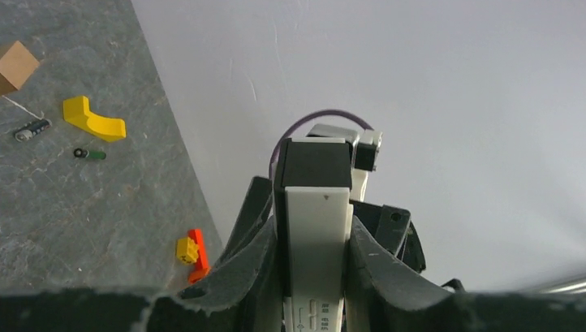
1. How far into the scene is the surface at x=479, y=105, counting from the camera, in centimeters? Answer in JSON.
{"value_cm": 74}
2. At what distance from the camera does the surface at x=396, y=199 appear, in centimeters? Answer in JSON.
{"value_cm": 79}
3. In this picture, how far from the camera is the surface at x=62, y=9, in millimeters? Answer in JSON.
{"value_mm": 470}
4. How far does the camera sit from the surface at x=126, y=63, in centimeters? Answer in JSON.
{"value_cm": 59}
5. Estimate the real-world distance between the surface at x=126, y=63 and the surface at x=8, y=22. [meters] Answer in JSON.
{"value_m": 0.22}
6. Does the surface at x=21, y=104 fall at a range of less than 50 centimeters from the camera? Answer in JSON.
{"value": true}
